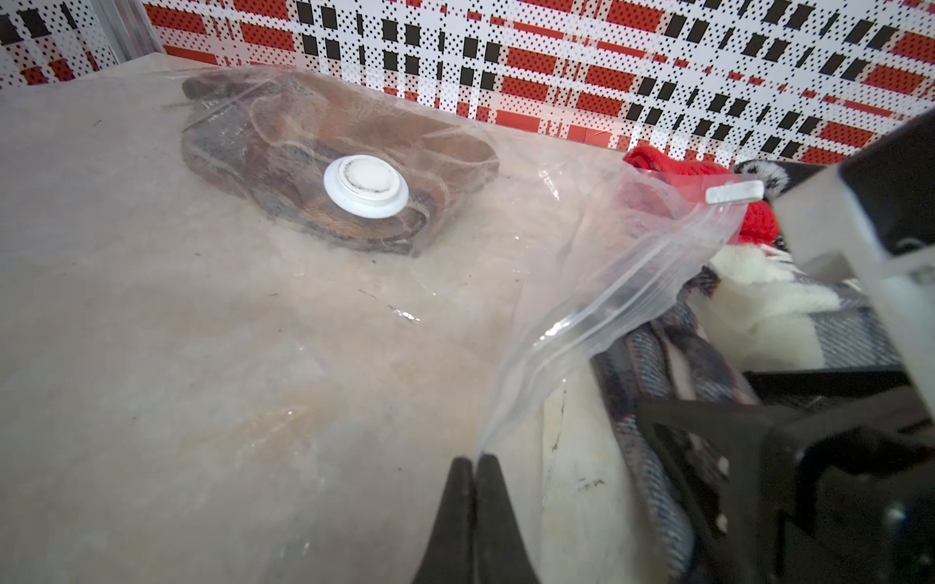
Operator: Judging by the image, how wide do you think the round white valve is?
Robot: 6.1 cm
